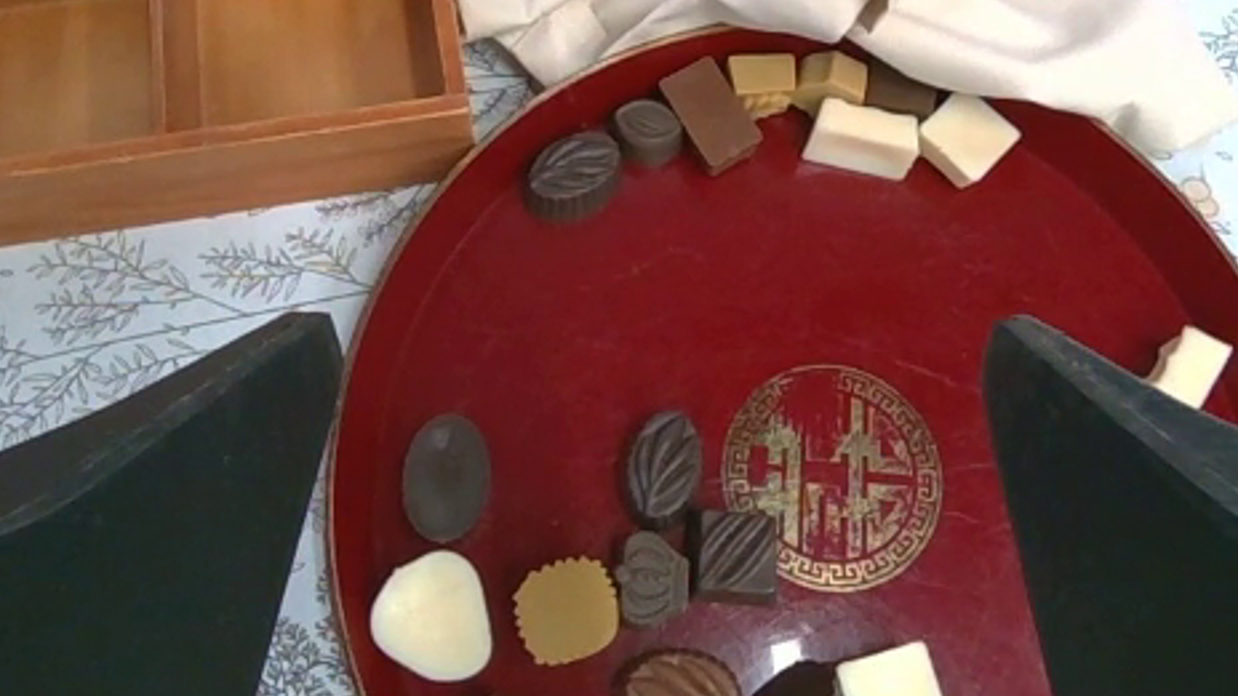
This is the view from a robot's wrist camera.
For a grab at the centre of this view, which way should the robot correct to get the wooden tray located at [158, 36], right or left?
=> left
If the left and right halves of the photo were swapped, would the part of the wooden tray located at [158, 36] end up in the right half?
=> yes
